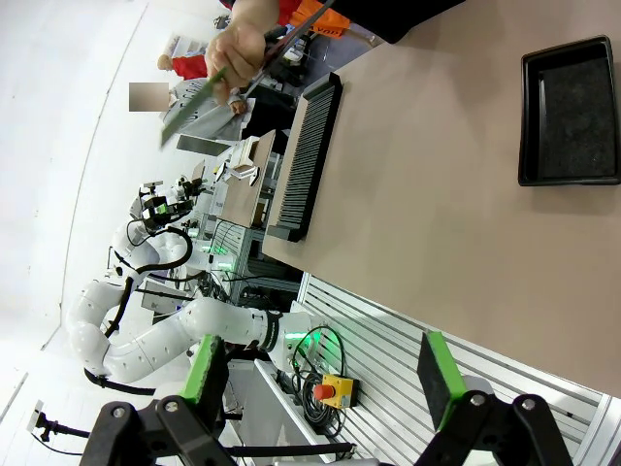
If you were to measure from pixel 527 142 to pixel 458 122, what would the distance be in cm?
16.4

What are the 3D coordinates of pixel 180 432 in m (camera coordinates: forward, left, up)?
(0.086, 0.038, -0.056)

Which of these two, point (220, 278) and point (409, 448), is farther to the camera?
point (220, 278)

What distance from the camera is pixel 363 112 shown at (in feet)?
2.557

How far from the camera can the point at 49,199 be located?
3923mm

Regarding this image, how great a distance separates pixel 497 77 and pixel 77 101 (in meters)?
5.210

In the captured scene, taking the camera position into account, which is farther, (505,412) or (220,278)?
(220,278)

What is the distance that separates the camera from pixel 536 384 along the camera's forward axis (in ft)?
1.326

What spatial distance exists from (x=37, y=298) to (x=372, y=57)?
215.40 inches

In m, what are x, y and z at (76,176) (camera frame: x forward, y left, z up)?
(4.060, 3.300, 0.902)

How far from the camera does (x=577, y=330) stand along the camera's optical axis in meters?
0.278

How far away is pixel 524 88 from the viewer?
36.2cm

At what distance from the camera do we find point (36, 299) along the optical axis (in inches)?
157.41

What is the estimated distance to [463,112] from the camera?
494 millimetres

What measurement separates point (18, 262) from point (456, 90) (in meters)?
5.598

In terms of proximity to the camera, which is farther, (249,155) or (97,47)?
(97,47)

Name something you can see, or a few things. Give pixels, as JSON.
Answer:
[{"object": "blurred green strip", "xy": [189, 108]}]

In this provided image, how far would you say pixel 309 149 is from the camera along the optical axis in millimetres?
961
